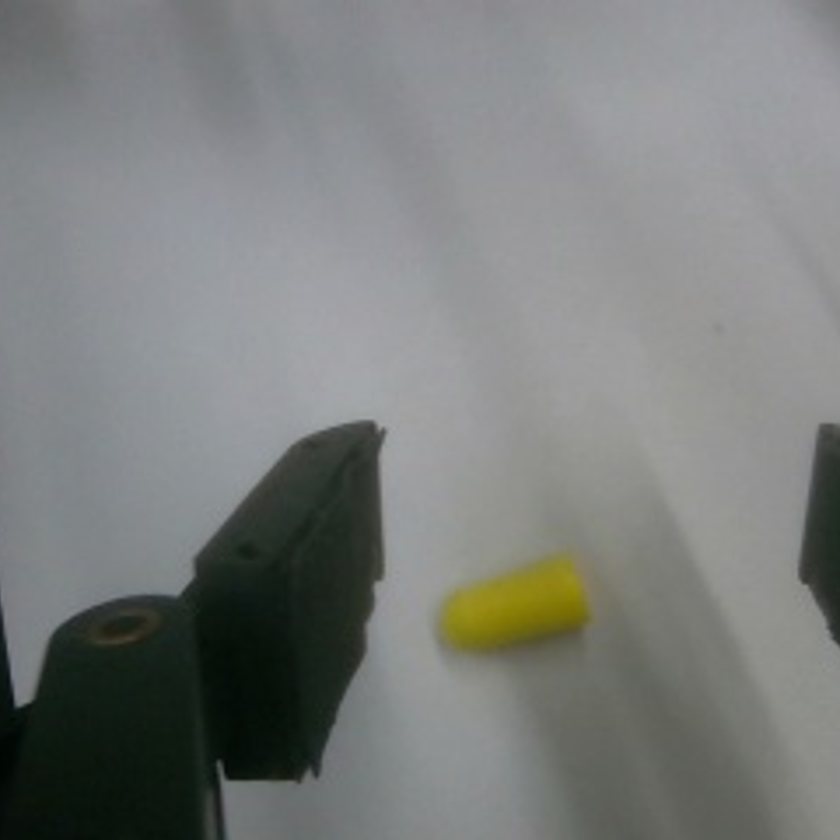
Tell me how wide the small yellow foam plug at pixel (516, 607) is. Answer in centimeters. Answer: 1 centimeter
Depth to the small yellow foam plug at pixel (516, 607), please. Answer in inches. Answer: 5 inches
